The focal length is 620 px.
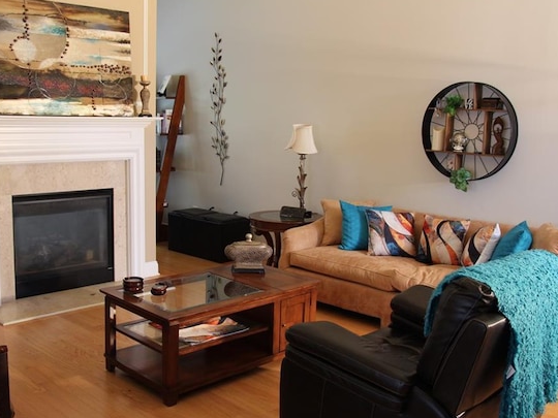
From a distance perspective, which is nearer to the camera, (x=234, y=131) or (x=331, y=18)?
(x=331, y=18)

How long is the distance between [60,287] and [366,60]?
3.08 metres

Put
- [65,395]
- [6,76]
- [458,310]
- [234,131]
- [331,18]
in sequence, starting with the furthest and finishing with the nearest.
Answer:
1. [234,131]
2. [331,18]
3. [6,76]
4. [65,395]
5. [458,310]

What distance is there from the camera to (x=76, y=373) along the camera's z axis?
3.37 m

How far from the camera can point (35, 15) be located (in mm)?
4364

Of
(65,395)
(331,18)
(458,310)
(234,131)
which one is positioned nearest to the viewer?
(458,310)

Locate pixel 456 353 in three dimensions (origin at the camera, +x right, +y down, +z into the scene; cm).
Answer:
(59, 48, 204)

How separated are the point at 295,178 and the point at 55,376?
10.2 feet

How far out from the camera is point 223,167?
6556mm

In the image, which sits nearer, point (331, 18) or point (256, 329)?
point (256, 329)

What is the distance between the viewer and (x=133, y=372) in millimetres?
3220

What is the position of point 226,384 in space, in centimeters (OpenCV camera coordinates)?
(-28, 94, 331)

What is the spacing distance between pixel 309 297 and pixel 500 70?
7.19 feet

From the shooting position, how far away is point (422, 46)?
4772 mm

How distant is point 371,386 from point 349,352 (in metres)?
0.15

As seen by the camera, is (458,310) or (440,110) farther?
(440,110)

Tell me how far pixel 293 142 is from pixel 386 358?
10.4ft

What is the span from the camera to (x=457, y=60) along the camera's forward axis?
4590 millimetres

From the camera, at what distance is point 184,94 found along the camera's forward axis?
22.4 feet

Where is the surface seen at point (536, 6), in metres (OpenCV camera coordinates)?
(1.74, -1.37, 4.18)

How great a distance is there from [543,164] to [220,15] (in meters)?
3.63

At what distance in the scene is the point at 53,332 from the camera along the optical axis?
3957mm

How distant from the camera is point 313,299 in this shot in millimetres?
3630
